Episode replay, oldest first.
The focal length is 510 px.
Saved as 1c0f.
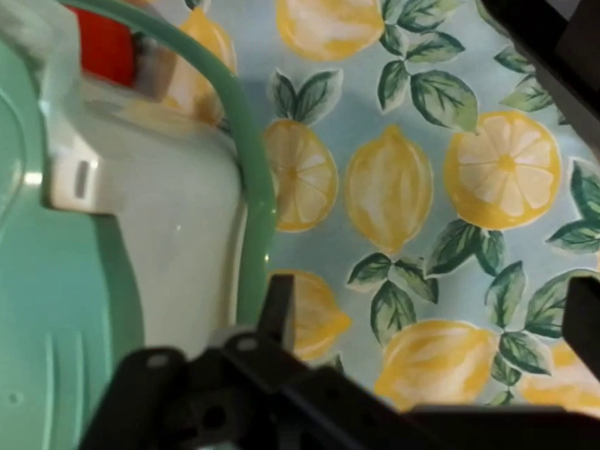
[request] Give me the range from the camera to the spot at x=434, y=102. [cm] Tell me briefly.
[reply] About 33.9cm from the camera.
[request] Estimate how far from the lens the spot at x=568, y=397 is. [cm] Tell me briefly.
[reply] Approximately 31.6cm.
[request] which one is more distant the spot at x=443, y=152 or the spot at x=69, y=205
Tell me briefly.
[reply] The spot at x=443, y=152 is further away.
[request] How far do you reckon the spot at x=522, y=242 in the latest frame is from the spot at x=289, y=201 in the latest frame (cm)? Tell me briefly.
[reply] Estimated: 16.4cm.
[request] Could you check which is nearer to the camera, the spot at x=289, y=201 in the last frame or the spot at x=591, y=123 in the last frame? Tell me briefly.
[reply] The spot at x=289, y=201 in the last frame is closer.
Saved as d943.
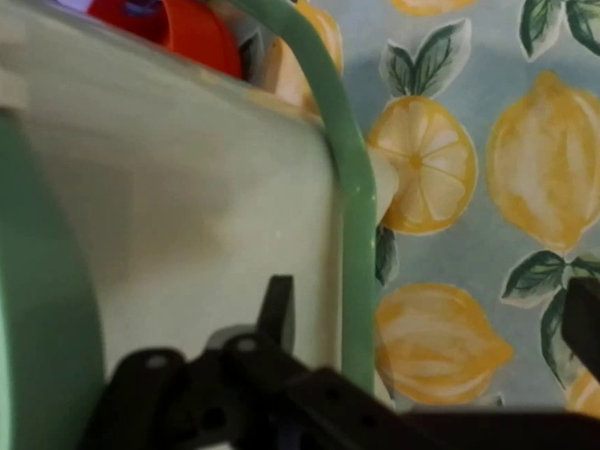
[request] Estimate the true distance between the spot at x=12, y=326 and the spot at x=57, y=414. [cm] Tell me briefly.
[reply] Around 1.9cm, point to point.
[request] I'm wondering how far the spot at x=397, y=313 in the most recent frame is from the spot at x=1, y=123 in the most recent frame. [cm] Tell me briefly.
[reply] Around 23.9cm, point to point.
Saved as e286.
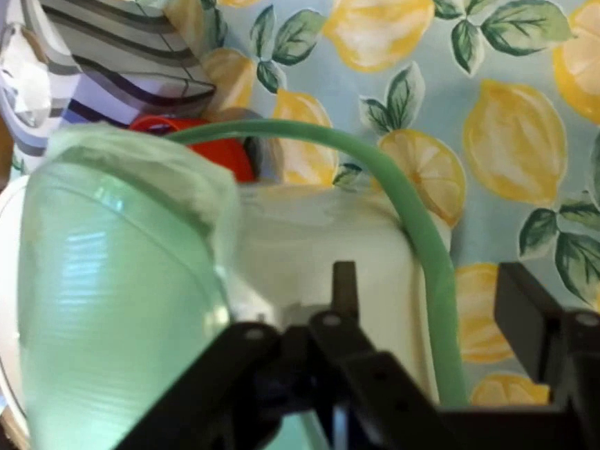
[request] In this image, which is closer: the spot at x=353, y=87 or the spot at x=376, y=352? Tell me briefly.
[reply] The spot at x=376, y=352, it seems.
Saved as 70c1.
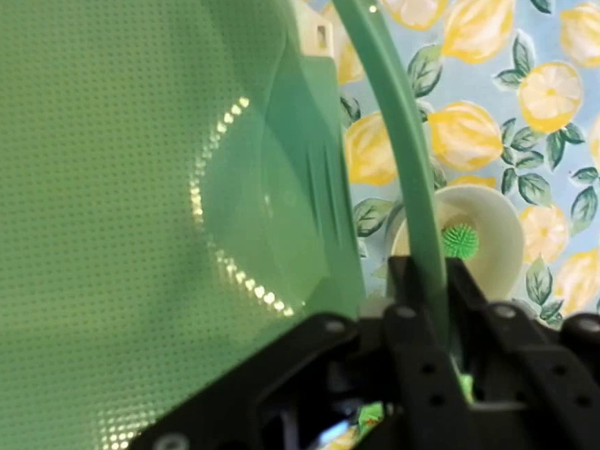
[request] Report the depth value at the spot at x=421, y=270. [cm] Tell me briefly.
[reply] Roughly 15.1cm from the viewpoint.
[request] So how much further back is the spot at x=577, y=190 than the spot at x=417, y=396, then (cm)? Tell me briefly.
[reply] Depth difference is 48.8cm.
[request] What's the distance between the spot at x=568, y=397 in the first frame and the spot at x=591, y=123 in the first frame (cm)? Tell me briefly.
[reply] approx 76.4cm
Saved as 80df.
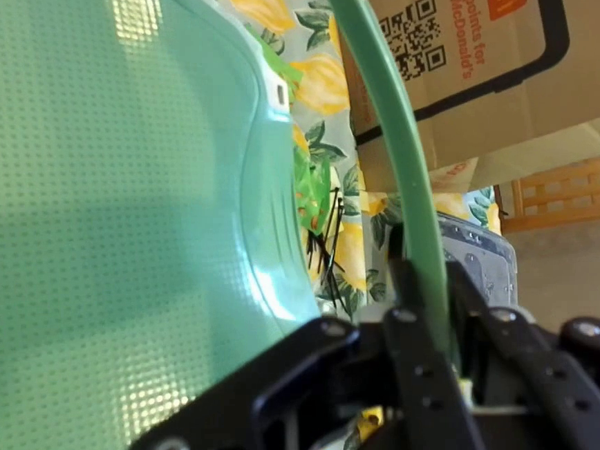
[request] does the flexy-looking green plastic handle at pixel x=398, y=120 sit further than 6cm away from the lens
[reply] Yes
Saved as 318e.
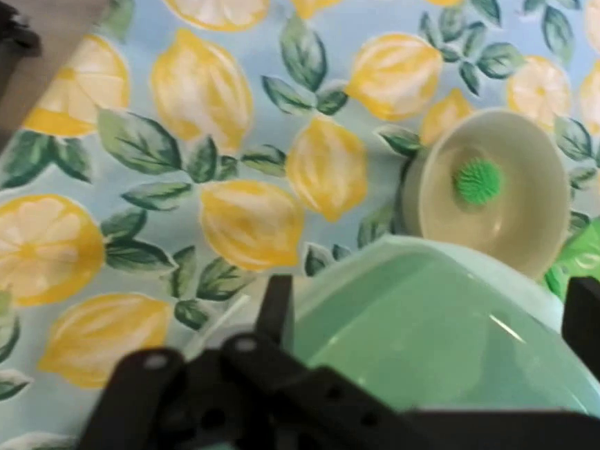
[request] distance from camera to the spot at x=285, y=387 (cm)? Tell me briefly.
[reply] Roughly 9.3cm from the viewpoint.
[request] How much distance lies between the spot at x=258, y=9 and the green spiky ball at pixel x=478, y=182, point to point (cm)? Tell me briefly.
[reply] It's about 22.4cm.
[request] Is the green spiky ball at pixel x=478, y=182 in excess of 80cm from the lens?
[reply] No
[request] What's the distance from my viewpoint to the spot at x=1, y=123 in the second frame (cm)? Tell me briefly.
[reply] The spot at x=1, y=123 in the second frame sits about 9.8cm away.
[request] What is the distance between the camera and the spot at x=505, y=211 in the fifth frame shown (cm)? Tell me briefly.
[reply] Approximately 130.1cm.
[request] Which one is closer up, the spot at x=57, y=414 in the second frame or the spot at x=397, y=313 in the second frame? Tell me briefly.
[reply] That's the spot at x=57, y=414 in the second frame.
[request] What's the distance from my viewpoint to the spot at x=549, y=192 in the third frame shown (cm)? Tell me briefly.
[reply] Depth: 30.9cm.
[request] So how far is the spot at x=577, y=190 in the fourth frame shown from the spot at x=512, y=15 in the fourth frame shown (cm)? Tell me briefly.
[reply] Best guess: 21.6cm.
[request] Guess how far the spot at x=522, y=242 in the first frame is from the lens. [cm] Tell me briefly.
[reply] Roughly 32.2cm.
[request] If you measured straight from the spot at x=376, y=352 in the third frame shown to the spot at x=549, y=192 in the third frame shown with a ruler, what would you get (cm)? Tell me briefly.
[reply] 25.4cm
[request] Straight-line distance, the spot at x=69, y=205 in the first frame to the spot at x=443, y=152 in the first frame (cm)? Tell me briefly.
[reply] They're about 25.3cm apart.
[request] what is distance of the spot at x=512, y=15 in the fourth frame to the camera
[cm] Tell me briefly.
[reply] The depth is 50.9cm.
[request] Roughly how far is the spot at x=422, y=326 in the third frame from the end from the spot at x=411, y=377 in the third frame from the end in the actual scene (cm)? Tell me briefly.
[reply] approx 2.8cm
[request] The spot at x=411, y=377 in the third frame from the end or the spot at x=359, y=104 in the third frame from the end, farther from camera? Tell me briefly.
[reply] The spot at x=359, y=104 in the third frame from the end is farther.
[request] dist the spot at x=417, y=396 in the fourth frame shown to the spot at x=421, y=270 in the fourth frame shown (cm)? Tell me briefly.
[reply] It's about 6.7cm.
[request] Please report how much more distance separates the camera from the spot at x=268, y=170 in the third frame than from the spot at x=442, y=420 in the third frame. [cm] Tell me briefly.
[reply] Approximately 35.8cm.
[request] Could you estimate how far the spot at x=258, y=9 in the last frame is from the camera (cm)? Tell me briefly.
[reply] Depth: 37.7cm.
